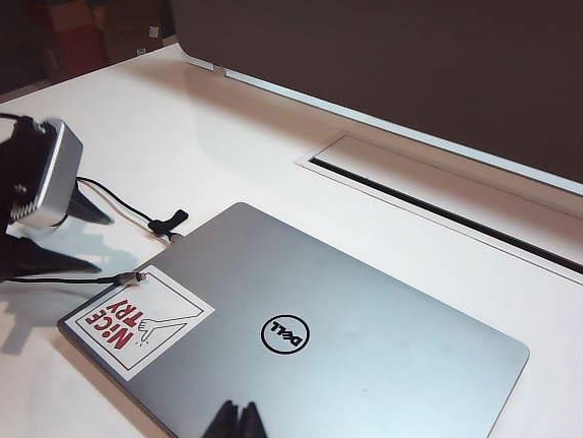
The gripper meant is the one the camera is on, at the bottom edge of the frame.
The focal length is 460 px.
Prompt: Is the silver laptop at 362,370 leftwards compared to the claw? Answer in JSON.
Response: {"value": false}

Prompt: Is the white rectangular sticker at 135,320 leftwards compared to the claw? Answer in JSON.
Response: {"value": true}

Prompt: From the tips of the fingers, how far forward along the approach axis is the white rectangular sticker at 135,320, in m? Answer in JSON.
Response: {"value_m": 0.238}

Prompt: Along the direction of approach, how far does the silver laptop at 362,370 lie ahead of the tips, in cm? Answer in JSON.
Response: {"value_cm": 19.2}

